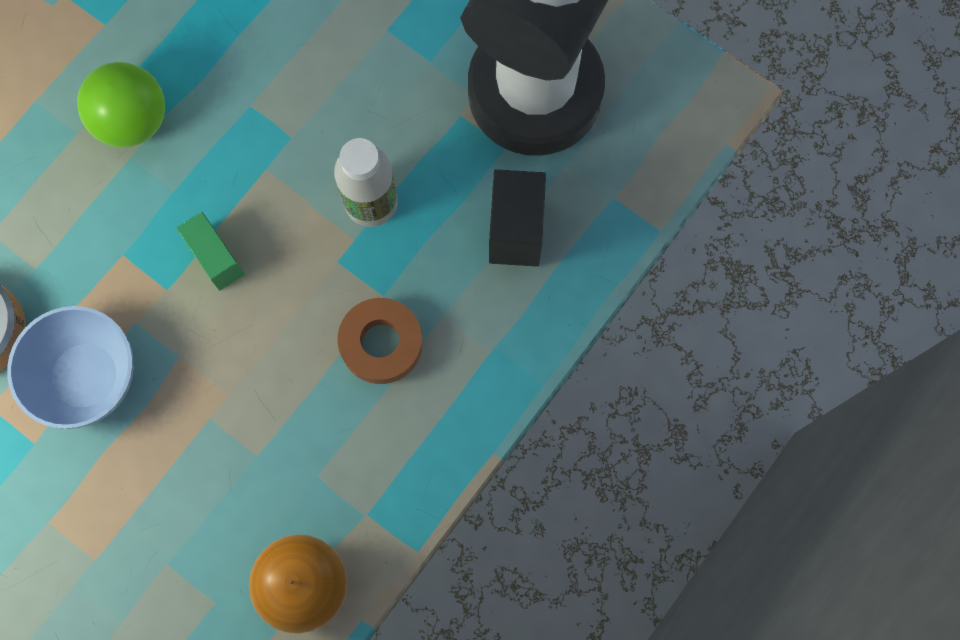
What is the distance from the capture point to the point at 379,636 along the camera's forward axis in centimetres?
191.3

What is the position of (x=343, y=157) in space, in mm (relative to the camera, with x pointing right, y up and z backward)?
(-105, 126, -975)

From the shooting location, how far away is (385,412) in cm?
103.5

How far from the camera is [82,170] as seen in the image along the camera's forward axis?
108.6cm

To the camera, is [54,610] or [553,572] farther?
[553,572]

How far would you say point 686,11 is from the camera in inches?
84.89

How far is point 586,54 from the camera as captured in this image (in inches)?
42.18

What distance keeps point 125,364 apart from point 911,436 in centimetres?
69.9

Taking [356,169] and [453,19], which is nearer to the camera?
[356,169]

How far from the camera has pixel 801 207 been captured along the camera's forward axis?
6.798ft

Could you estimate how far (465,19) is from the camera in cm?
91.3

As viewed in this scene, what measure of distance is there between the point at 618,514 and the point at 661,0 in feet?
2.88

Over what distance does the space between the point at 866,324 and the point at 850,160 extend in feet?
0.92

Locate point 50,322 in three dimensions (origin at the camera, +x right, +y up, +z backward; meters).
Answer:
(-0.348, -0.002, -1.023)

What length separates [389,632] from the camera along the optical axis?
1.92m

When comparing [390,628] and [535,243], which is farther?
[390,628]

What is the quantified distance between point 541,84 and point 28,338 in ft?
1.51
